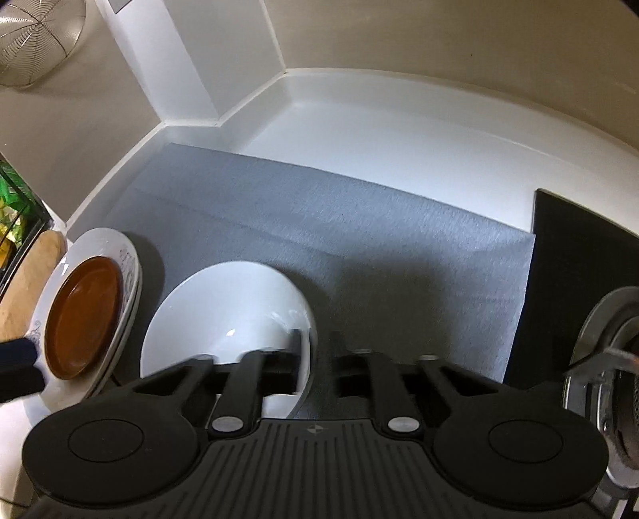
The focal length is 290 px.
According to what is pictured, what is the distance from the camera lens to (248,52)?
0.323 m

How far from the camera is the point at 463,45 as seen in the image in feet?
0.759

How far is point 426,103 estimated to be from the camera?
312 millimetres

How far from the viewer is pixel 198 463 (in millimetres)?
44

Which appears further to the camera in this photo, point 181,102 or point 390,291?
point 181,102

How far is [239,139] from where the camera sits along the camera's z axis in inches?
14.58

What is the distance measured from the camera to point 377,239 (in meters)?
0.242

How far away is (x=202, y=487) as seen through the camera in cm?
3.7

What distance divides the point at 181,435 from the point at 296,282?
0.634 ft

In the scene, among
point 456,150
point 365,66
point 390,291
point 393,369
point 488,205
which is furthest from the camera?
point 365,66

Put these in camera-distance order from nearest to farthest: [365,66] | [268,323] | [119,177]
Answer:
[268,323] → [365,66] → [119,177]

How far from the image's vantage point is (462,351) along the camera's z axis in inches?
6.88

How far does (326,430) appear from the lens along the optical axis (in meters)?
0.056

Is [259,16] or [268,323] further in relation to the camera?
[259,16]

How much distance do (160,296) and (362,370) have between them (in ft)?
0.801

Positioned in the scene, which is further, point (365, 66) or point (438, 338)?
point (365, 66)

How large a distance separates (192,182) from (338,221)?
0.205 meters

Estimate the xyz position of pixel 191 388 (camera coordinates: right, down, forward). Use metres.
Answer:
(-0.033, 0.033, 0.070)

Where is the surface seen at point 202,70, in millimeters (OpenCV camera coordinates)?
(-135, -236, 284)

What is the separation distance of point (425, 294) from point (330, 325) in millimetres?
74

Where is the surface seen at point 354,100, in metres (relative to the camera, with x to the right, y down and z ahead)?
(0.054, -0.230, 0.367)

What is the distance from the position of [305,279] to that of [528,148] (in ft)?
0.997

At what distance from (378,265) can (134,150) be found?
0.402 m
